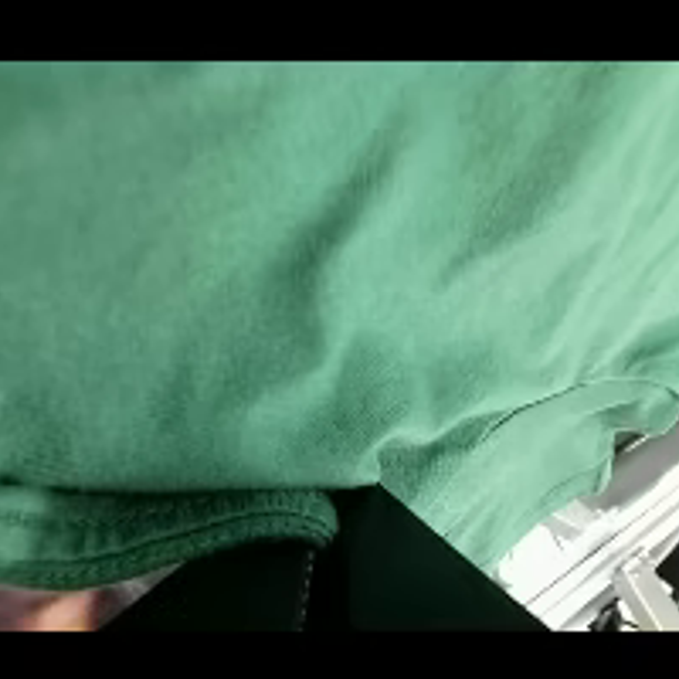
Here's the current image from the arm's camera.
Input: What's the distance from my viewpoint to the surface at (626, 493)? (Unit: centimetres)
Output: 49.2 cm
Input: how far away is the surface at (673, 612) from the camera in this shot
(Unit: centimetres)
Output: 57.5 cm
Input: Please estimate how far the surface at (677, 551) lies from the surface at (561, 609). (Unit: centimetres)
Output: 20.9 cm
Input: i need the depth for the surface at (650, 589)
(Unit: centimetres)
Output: 58.4 cm
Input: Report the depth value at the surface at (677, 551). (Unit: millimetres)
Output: 733 mm
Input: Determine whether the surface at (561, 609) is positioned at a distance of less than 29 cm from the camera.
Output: No
